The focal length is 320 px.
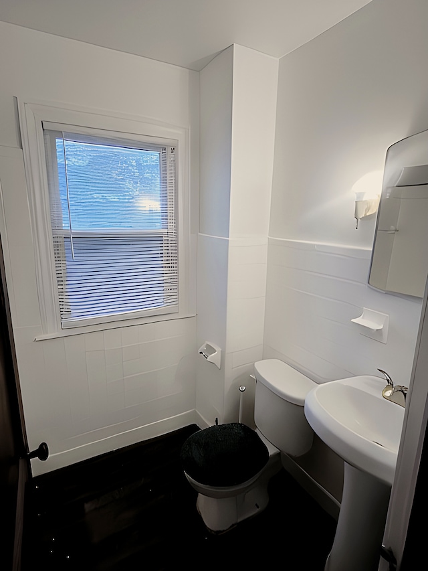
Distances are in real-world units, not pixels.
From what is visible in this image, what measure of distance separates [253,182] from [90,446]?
1.92 m

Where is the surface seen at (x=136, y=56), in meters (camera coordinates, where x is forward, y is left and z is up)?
(1.76, 0.42, 1.25)

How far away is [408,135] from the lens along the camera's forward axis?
4.08 ft

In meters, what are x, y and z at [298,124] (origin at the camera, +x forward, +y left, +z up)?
(1.72, -0.45, 0.86)

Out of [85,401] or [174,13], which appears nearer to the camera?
[174,13]

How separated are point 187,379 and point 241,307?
0.74 meters

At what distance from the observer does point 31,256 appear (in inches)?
66.1

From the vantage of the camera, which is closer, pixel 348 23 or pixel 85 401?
pixel 348 23

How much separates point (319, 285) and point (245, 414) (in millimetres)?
1033

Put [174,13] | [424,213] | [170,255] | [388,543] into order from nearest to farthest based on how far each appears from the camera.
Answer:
[388,543] → [424,213] → [174,13] → [170,255]

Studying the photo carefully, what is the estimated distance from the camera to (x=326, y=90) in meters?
1.55

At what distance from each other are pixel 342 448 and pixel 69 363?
1.53 meters

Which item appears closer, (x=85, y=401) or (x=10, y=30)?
(x=10, y=30)

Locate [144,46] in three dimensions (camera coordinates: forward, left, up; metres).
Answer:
(1.66, 0.36, 1.24)

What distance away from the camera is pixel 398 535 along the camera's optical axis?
62cm

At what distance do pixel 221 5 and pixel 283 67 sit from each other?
0.57 meters

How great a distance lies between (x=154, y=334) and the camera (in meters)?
2.14

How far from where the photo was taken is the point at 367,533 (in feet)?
4.00

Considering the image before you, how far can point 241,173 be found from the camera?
181 cm

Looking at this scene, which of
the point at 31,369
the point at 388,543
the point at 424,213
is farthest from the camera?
the point at 31,369

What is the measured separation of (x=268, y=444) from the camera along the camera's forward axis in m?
1.83

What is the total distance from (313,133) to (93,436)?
2192mm

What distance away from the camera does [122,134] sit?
1.81 m
